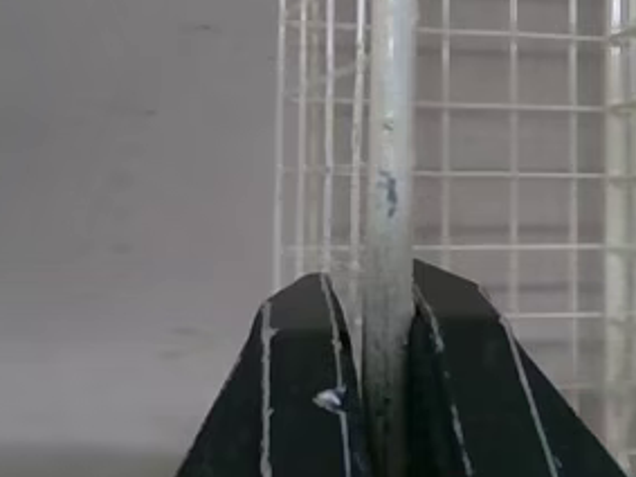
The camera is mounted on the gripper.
Distance from camera: which is greater, the spot at [601, 48] or the spot at [383, 129]?
the spot at [601, 48]
Distance from camera: which is greater, the spot at [48, 352] or the spot at [398, 140]?
the spot at [48, 352]
Tell me the distance from the viewpoint to the spot at [544, 255]. Measure in m.
about 0.181 metres
Please tell me the depth of the spot at [158, 194] as seen from the camera. Measure in m.
about 0.163 metres
Please report the distance between the lens and the spot at [592, 284]. Measure in m.
about 0.181 metres
Compute the norm of the vector from the spot at [398, 140] to the spot at [48, 352]. Measure in m.
about 0.105 metres
